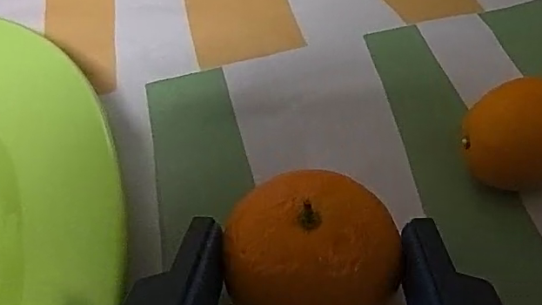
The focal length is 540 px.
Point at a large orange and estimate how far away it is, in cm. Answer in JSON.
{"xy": [311, 254], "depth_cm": 10.1}
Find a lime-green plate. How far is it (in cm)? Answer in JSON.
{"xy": [40, 132], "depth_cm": 14.5}
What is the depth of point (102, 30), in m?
0.198
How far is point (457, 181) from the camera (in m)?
0.149
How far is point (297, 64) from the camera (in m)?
0.182
